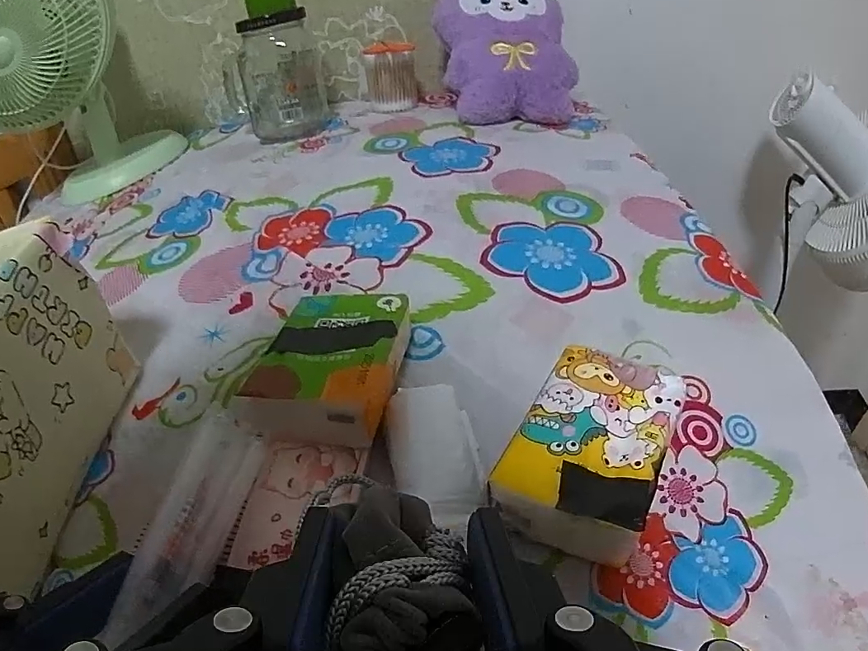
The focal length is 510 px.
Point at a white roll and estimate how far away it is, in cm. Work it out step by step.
Location: (433, 440)
Edge pixels: (393, 469), (478, 453)
Apparent span = √((478 − 393)² + (469 − 453)²) = 86 px
Physical span ≈ 3.0 cm
Depth = focal length × physical span ÷ apparent span = 510 × 3.0 ÷ 86 = 17.8 cm
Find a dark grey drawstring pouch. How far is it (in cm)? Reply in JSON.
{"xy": [396, 620], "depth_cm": 9.0}
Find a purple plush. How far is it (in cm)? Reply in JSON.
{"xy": [509, 53], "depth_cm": 40.1}
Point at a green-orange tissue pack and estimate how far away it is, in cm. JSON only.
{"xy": [331, 366], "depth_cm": 18.9}
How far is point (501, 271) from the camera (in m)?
0.265
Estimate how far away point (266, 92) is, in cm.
42.7
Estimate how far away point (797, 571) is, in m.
0.133
